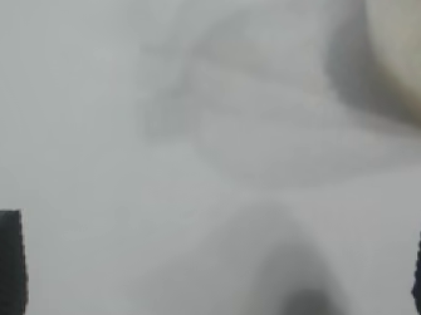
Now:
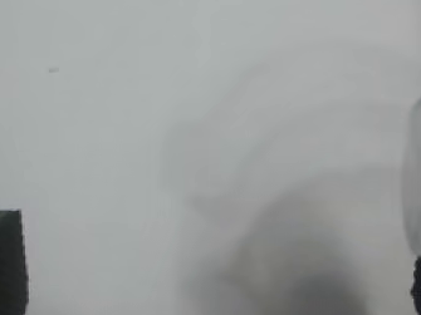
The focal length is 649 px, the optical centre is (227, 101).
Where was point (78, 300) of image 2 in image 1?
[80, 100]
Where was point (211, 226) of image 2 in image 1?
[177, 32]
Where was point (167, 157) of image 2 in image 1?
out of view
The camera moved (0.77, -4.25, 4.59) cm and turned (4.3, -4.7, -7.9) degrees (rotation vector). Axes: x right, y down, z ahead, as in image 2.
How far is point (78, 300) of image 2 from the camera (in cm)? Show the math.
In image 1: (80, 100)
Lens distortion: small
With the camera's turn undone = (80, 100) rotated by (-4.3, 4.7, 7.9) degrees = (133, 132)
Disparity in y = 132 - 300 = -168 px
Pixels from centre = 132 - 101 = 31 px
Depth = (focal length * move down - pixels from centre * move ahead) / disparity = (649 * (-4.25) - 31 * 4.59) / (-168) = (-2758.25 - 142.29) / (-168) = -2900.54 / (-168) = 17.3 cm
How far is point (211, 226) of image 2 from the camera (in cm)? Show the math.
In image 1: (177, 32)
Lens distortion: small
With the camera's turn undone = (177, 32) rotated by (-4.3, 4.7, 7.9) degrees = (237, 78)
Disparity in y = 78 - 226 = -148 px
Pixels from centre = 78 - 101 = -23 px
Depth = (focal length * move down - pixels from centre * move ahead) / disparity = (649 * (-4.25) - (-23) * 4.59) / (-148) = (-2758.25 - (-105.57)) / (-148) = -2652.68 / (-148) = 17.9 cm
